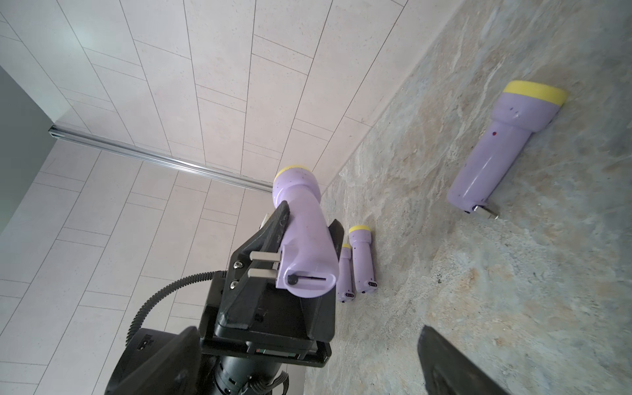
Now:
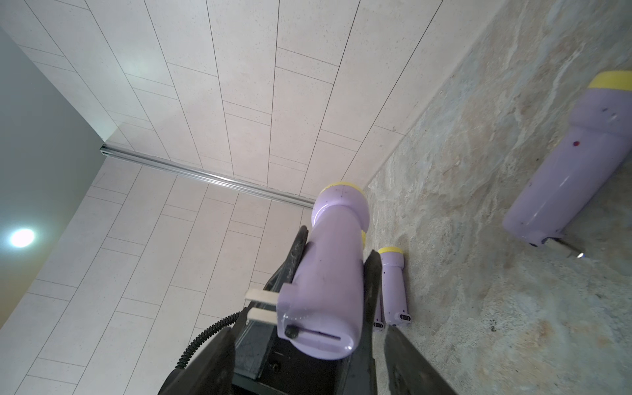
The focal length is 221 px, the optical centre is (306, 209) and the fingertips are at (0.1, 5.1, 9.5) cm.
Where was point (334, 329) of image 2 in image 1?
[325, 273]
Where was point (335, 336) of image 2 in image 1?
[322, 278]
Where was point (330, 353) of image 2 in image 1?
[317, 291]
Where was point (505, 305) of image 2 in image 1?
[448, 262]
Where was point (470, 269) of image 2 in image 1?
[423, 237]
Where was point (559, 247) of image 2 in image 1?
[483, 212]
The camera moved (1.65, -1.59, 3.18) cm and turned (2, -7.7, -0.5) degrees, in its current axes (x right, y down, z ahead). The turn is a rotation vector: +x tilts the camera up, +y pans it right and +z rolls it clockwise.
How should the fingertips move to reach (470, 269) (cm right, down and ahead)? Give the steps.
In image 1: (423, 237)
Lens distortion: small, but non-square pixels can throw off triangulation
Depth by eye ≈ 27.1 cm
Right of the camera ≈ 20.2 cm
Down from the camera ≈ 6.8 cm
Offset = (right, down, depth) − fingertips = (20.2, 6.8, 27.1) − (0.1, 5.1, 9.5) = (20.1, 1.7, 17.6) cm
Between the fingers? no
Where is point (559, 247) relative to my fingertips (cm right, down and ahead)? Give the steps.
In image 1: (483, 212)
Lens distortion: small, but non-square pixels can throw off triangulation
Depth by eye ≈ 18.1 cm
Right of the camera ≈ 20.8 cm
Down from the camera ≈ 2.8 cm
Offset = (right, down, depth) − fingertips = (20.8, 2.8, 18.1) − (0.1, 5.1, 9.5) = (20.7, -2.3, 8.6) cm
Between the fingers? no
